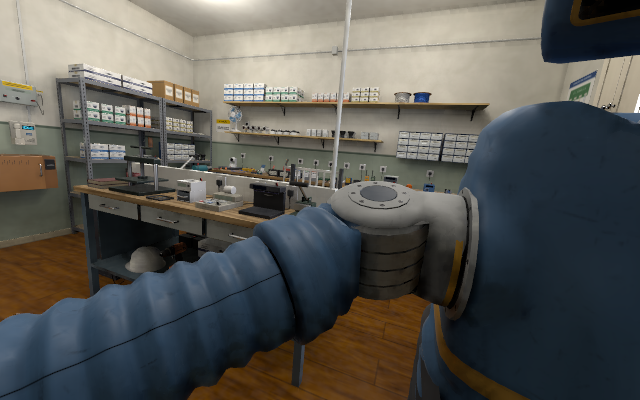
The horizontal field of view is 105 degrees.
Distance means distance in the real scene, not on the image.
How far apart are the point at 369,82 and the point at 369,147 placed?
0.858 metres

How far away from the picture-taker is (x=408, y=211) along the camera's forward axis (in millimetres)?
271

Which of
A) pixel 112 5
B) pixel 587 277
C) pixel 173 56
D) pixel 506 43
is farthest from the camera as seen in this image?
pixel 173 56

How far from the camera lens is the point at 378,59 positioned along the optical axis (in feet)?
10.691

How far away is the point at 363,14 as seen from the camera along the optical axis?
3.157 m

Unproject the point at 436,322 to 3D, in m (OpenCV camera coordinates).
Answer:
(0.160, 0.168, 0.341)

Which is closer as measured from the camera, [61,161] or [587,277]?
[587,277]

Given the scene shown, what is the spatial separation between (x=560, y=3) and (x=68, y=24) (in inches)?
171.72

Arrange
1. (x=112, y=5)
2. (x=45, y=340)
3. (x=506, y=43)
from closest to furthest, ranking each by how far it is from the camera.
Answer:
(x=45, y=340) < (x=506, y=43) < (x=112, y=5)

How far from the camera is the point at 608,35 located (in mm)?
202

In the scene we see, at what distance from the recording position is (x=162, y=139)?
3511 mm

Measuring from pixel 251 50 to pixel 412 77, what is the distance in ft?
8.184

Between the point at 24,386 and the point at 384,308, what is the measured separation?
219.8 cm

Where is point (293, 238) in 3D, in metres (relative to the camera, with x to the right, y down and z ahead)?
(-0.025, 0.036, 0.231)

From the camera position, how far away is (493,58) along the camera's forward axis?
283.0 centimetres

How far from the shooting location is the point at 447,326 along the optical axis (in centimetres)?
29.0

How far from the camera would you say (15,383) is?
0.445 ft

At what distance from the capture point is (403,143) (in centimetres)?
313.7

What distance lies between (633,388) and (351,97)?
3.455 m

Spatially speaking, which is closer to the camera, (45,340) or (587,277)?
(45,340)

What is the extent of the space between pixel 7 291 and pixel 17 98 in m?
1.890

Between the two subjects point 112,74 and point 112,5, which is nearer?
point 112,74

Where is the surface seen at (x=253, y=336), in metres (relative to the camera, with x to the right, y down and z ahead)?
(-0.054, 0.112, 0.203)
